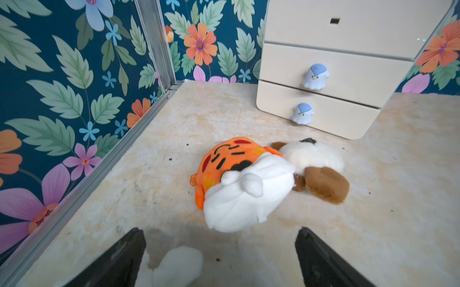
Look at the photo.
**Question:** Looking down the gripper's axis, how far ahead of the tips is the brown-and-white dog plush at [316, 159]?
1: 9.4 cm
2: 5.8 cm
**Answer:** 1

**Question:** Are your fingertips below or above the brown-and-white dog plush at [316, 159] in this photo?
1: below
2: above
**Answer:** 1

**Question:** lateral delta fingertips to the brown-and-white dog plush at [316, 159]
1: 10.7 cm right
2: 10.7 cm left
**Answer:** 1

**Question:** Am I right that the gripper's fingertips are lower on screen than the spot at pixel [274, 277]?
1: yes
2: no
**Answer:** 2

